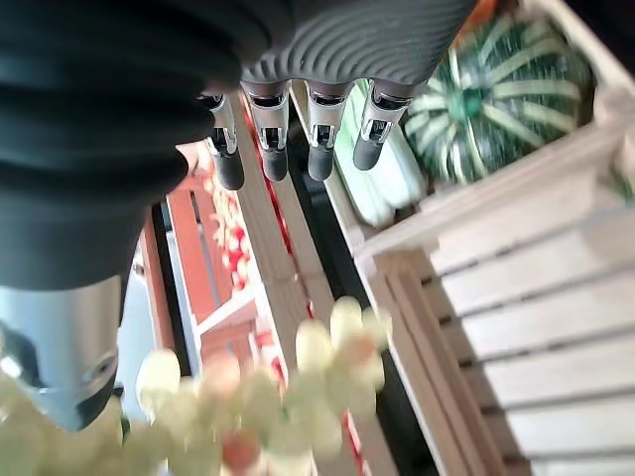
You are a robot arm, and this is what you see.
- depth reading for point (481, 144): 40.7 cm.
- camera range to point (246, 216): 49.0 cm.
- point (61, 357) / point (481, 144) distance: 47.2 cm.
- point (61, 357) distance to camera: 6.6 cm.
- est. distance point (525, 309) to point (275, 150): 47.1 cm.
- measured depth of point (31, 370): 6.4 cm.
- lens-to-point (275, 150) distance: 17.5 cm.
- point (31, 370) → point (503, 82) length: 49.2 cm.
